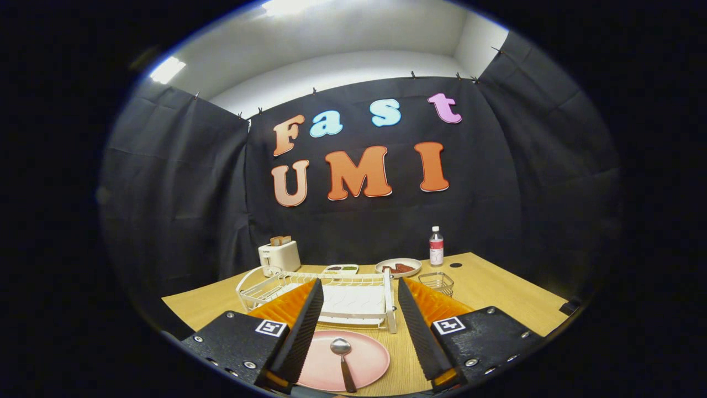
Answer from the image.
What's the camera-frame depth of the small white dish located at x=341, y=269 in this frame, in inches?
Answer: 29.3
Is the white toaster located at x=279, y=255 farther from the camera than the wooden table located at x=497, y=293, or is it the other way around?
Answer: white toaster
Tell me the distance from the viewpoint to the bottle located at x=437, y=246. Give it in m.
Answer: 0.653
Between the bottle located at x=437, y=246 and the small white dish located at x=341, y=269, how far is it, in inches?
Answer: 16.4
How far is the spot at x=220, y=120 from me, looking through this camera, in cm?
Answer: 91.2
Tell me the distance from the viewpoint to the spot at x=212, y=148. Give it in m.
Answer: 0.875
